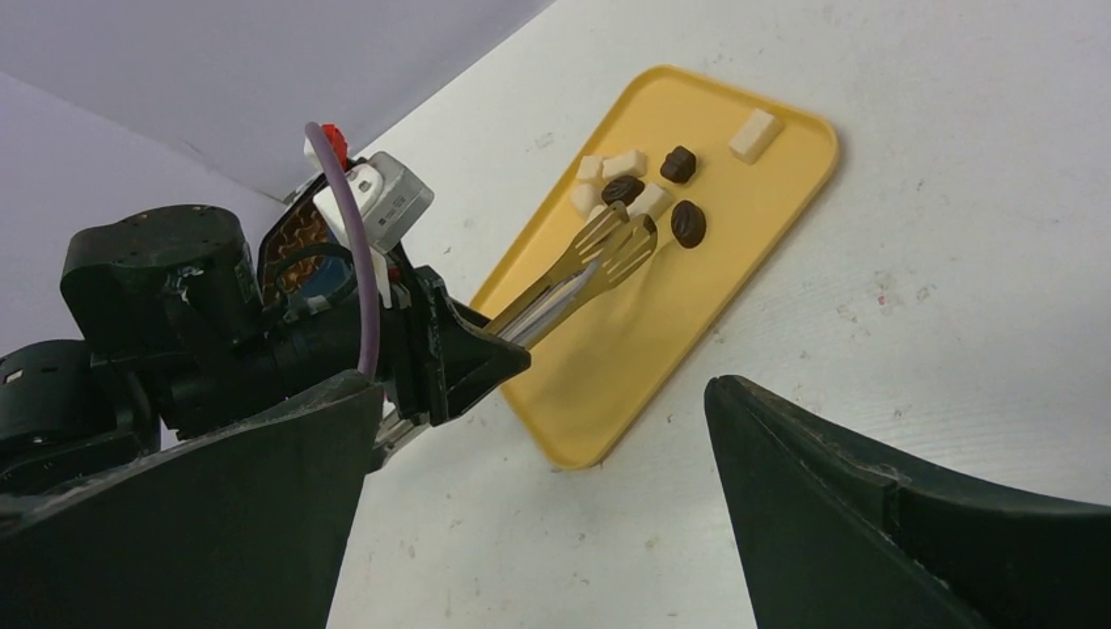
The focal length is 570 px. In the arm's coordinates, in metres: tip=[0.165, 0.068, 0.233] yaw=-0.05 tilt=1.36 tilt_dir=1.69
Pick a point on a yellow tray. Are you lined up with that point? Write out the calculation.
Yellow tray: pixel (607, 359)
Spot straight below the gripper: (811, 482)
Error right in the image ≈ -0.133 m
Error up in the image ≈ 0.105 m
Image right, in the arm's axes = (cos(yaw), sin(yaw)) = (cos(-0.05), sin(-0.05)) = (0.999, -0.050)
Image up, in the arm's axes = (-sin(yaw), cos(yaw)) = (0.050, 0.999)
Move = error right × image right + error up × image up = -0.133 × (0.999, -0.050) + 0.105 × (0.050, 0.999) = (-0.128, 0.112) m
Goal = tip + move = (0.165, 0.068) + (-0.128, 0.112) = (0.037, 0.180) m
Length of the move = √((-0.128)² + 0.112²) = 0.170 m
Lined up (within 0.02 m)? 0.170 ≥ 0.02, so no
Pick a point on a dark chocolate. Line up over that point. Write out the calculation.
Dark chocolate: pixel (688, 216)
Spot straight below the gripper: (811, 482)
Error right in the image ≈ -0.048 m
Error up in the image ≈ 0.192 m
Image right, in the arm's axes = (cos(yaw), sin(yaw)) = (cos(-0.05), sin(-0.05)) = (0.999, -0.050)
Image up, in the arm's axes = (-sin(yaw), cos(yaw)) = (0.050, 0.999)
Move = error right × image right + error up × image up = -0.048 × (0.999, -0.050) + 0.192 × (0.050, 0.999) = (-0.038, 0.194) m
Goal = tip + move = (0.165, 0.068) + (-0.038, 0.194) = (0.127, 0.262) m
Length of the move = √((-0.038)² + 0.194²) = 0.198 m
Lined up before the move (within 0.02 m)? 0.198 ≥ 0.02, so no
